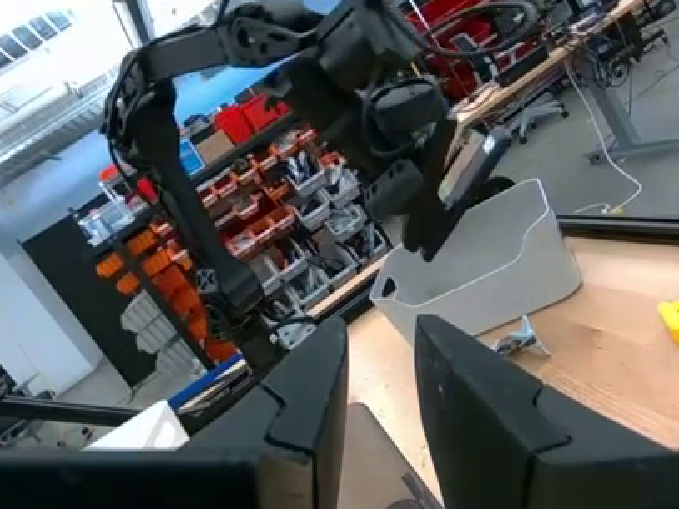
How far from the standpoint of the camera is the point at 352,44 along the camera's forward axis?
440 mm

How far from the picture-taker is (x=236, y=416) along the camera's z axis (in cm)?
6.5

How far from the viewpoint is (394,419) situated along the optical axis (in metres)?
0.498

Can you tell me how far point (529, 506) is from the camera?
60 mm

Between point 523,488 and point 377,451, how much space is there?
0.335 m

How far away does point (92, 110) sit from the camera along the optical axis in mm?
4288

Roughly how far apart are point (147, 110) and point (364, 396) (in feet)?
1.312

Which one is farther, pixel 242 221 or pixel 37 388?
pixel 37 388

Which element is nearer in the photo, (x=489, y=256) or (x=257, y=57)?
(x=257, y=57)

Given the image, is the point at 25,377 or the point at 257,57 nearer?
the point at 257,57

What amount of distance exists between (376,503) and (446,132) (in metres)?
0.325

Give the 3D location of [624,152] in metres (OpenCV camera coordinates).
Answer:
(1.630, -0.583, 3.112)

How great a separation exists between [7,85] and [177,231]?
3.895 m

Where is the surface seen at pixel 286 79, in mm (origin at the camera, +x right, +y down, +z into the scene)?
(-48, -156, 479)

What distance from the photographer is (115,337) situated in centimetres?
425.8

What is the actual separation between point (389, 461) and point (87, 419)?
49.7 cm

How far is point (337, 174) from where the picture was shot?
2.457 m

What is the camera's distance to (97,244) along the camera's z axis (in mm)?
2780

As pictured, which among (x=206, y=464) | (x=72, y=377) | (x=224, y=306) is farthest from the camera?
(x=72, y=377)

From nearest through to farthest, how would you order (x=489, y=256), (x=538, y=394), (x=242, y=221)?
(x=538, y=394) → (x=489, y=256) → (x=242, y=221)

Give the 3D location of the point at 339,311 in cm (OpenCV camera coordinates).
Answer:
(-0.1, 8.3, 79.4)

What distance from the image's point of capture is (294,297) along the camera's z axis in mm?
2428

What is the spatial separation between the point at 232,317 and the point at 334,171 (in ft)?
5.883
